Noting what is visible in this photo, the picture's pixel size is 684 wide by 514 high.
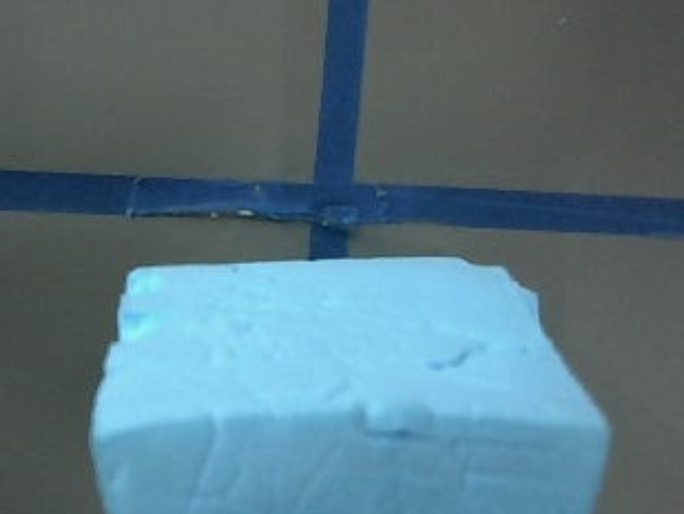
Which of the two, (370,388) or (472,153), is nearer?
(370,388)

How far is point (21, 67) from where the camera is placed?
244mm

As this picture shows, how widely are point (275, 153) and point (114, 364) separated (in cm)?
13.1

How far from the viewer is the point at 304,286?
0.503 feet

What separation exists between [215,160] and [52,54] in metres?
0.048

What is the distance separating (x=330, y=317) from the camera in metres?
0.145

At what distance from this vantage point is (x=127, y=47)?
247mm

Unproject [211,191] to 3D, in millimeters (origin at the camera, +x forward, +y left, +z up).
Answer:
(255, 33, 16)

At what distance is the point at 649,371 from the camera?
0.914 ft

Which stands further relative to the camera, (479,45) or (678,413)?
(678,413)

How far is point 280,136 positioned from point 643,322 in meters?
0.106

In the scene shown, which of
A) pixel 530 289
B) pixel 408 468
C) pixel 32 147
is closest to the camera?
pixel 408 468

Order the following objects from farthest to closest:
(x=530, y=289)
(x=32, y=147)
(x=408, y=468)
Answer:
(x=530, y=289), (x=32, y=147), (x=408, y=468)

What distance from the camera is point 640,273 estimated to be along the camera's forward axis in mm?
275

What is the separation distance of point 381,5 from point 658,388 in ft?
0.403

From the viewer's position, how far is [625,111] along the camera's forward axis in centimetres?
26.9

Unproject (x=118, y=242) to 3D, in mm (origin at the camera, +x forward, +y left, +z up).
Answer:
(252, 56, 3)

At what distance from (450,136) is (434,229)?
0.079 ft

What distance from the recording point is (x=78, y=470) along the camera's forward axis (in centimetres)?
25.8

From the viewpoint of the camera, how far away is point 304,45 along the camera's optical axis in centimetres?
25.4

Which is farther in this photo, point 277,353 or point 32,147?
point 32,147

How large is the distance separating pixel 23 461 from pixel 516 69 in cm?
15.9

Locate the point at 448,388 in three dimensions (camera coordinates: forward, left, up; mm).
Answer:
(130, -13, -16)
